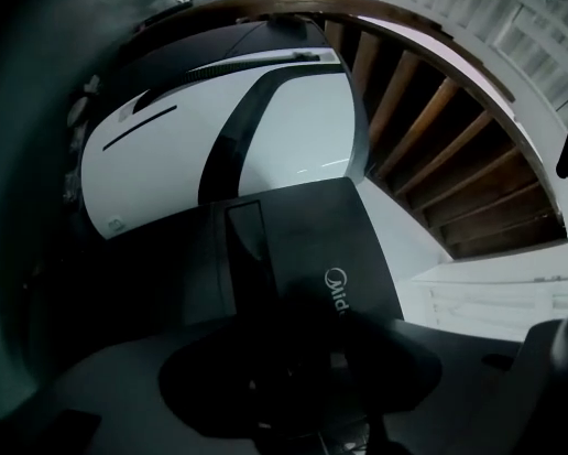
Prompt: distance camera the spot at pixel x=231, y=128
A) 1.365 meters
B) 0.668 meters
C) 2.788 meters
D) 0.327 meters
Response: D) 0.327 meters

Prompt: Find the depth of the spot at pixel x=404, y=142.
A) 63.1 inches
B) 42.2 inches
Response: B) 42.2 inches

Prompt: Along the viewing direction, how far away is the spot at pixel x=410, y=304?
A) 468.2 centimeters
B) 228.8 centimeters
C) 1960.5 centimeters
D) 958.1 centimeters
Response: B) 228.8 centimeters

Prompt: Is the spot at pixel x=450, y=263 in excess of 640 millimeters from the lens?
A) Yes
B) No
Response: A) Yes

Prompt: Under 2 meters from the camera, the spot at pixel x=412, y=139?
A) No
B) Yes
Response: B) Yes

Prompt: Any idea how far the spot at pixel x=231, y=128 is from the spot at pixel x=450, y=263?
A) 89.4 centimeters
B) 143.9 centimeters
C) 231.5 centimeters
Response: C) 231.5 centimeters

